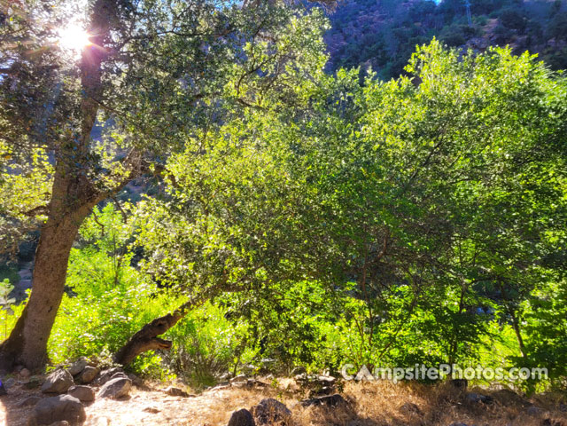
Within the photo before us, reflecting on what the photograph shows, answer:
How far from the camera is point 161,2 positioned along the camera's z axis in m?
8.14

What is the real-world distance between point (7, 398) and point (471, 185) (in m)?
11.7

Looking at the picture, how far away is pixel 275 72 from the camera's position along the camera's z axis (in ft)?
42.7

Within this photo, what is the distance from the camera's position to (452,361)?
26.2 feet

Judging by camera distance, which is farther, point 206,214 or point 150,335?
point 150,335

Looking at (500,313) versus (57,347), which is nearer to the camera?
(500,313)

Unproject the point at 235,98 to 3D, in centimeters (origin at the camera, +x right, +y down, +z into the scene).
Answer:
(-160, -380, 1098)

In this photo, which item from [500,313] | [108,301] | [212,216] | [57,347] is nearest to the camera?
[212,216]

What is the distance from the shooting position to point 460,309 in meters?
8.05

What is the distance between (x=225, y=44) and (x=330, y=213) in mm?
4677

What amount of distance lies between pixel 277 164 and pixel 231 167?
105 cm

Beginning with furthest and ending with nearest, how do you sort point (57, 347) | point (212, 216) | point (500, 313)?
point (57, 347) > point (500, 313) > point (212, 216)

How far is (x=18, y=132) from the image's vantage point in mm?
5531

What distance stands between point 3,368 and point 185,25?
31.2 ft

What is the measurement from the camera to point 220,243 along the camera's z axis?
5.68 meters

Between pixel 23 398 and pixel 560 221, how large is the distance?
40.1 ft

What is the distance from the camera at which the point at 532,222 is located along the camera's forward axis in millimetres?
7660

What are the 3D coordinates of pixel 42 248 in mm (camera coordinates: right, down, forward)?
(-6093, 906, 8359)

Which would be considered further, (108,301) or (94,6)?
(108,301)

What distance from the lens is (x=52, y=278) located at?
27.6 feet

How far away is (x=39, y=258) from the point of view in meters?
8.35

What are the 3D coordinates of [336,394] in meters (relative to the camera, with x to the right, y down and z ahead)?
(1.03, 3.55, 6.48)

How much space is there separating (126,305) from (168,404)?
406 centimetres
